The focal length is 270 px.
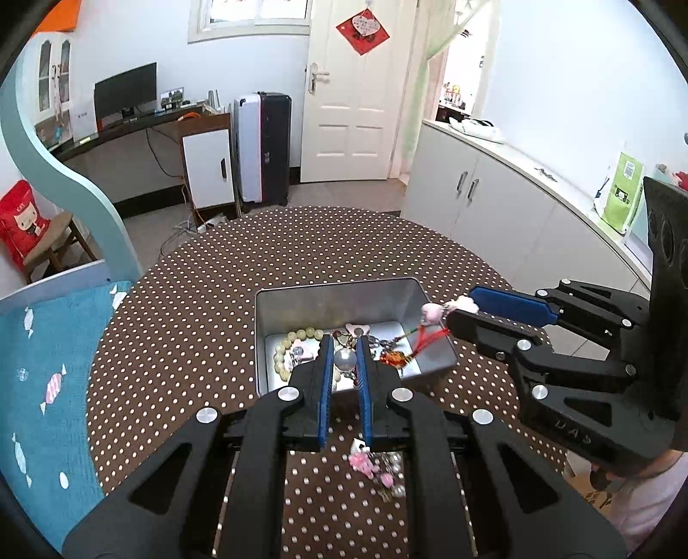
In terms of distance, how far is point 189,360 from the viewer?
0.220 meters

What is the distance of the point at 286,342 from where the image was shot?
0.794ft

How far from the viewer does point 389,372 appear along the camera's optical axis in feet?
0.305

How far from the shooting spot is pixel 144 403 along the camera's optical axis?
6.90 inches

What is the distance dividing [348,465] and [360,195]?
2087 mm

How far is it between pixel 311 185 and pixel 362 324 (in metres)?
2.075

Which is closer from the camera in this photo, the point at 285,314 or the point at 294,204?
the point at 285,314

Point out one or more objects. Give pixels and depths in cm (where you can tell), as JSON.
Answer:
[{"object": "round table", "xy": [215, 301], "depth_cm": 27.9}, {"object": "open metal tin", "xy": [336, 296], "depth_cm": 23.4}, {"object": "pearl-like bead", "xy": [344, 359]}]

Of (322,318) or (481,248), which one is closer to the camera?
(322,318)

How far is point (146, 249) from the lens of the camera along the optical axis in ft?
4.490

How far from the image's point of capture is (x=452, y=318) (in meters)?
0.135

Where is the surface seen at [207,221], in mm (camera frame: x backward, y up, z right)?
(-1518, 363, -882)

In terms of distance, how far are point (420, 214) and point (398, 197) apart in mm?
895

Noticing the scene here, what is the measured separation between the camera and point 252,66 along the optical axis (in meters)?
1.362

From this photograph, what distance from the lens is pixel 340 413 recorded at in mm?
196

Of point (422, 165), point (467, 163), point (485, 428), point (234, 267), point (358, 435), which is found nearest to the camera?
point (485, 428)

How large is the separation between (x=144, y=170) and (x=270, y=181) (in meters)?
1.118

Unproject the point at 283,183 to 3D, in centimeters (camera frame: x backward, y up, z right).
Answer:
(-169.6, 64.3, -41.7)
